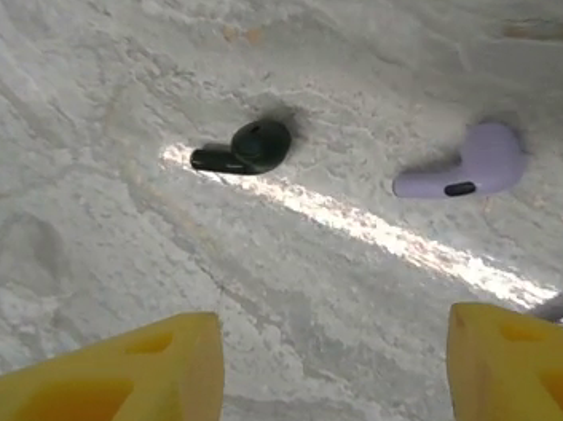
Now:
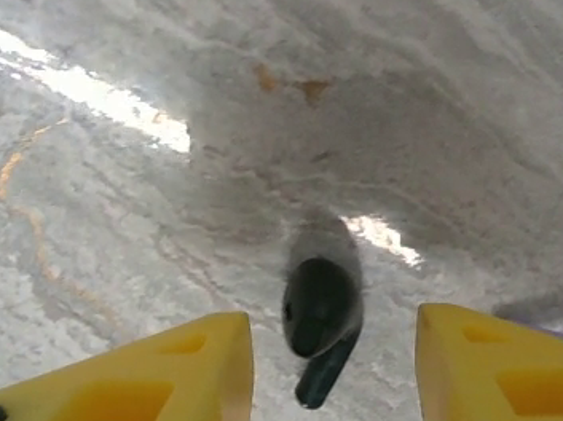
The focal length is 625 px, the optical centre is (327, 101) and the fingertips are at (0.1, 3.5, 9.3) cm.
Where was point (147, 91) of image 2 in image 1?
[170, 54]
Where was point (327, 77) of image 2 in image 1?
[258, 26]
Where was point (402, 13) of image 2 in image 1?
out of view
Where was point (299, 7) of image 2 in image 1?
out of view
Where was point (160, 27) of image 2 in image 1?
[171, 16]
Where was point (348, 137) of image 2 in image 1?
[278, 61]
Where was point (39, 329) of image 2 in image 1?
[134, 220]
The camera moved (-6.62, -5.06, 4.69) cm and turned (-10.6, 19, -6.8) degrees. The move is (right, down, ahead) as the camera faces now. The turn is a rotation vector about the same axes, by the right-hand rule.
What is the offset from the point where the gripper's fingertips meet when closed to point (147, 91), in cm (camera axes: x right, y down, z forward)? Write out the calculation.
In image 1: (170, 54)
Lens distortion: small
Corrected for the turn = (170, 54) rotated by (10.6, -19, 6.8) degrees = (-76, -120)
Shift in x = -76 - 147 = -223 px
Pixels from centre = -76 - 327 = -403 px
Depth = (focal length · move right - pixels from centre · move ahead) / shift = (625 · (-6.62) - (-403) · 4.69) / (-223) = (-4137.5 - (-1890.07)) / (-223) = -2247.43 / (-223) = 10.1 cm
Right of the camera = (x - centre x) · depth / focal length = (147 - 327) · 10.1 / 625 = -2.9 cm
Down from the camera = (y - centre y) · depth / focal length = (91 - 101) · 10.1 / 625 = -0.2 cm
Offset = (right, down, depth) - fingertips = (-2.9, -0.2, 10.1) - (0.1, 3.5, 9.3) = (-3.0, -3.7, 0.8) cm
Between the fingers? no
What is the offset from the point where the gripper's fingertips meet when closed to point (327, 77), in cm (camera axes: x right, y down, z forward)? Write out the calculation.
In image 1: (258, 26)
Lens distortion: small
Corrected for the turn = (258, 26) rotated by (10.6, -19, 6.8) degrees = (42, -133)
Shift in x = 42 - 327 = -285 px
Pixels from centre = 42 - 327 = -285 px
Depth = (focal length · move right - pixels from centre · move ahead) / shift = (625 · (-6.62) - (-285) · 4.69) / (-285) = (-4137.5 - (-1336.65)) / (-285) = -2800.85 / (-285) = 9.8 cm
Right of the camera = (x - centre x) · depth / focal length = (327 - 327) · 9.8 / 625 = 0.0 cm
Down from the camera = (y - centre y) · depth / focal length = (77 - 101) · 9.8 / 625 = -0.4 cm
Offset = (right, down, depth) - fingertips = (0.0, -0.4, 9.8) - (0.1, 3.5, 9.3) = (-0.1, -3.9, 0.5) cm
Between the fingers? no
